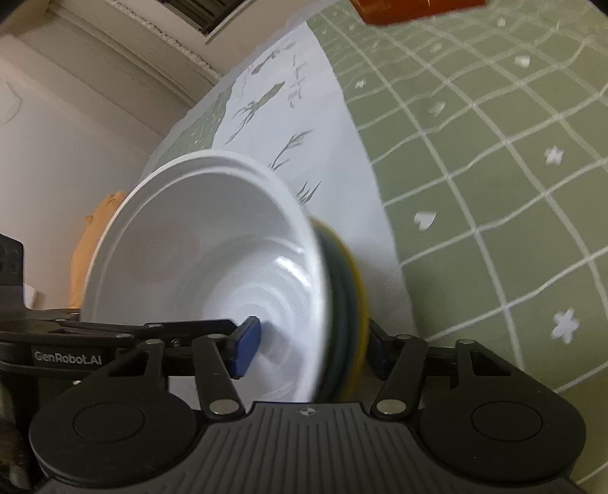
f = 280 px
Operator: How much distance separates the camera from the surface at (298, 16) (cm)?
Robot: approximately 76.2 cm
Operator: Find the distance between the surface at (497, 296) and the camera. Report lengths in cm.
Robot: approximately 11.3 cm
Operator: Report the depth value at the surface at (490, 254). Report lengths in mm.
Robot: approximately 124 mm
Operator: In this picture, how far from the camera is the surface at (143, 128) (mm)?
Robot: approximately 1609 mm
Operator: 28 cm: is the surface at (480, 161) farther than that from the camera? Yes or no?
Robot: no
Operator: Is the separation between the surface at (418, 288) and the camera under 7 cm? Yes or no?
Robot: no
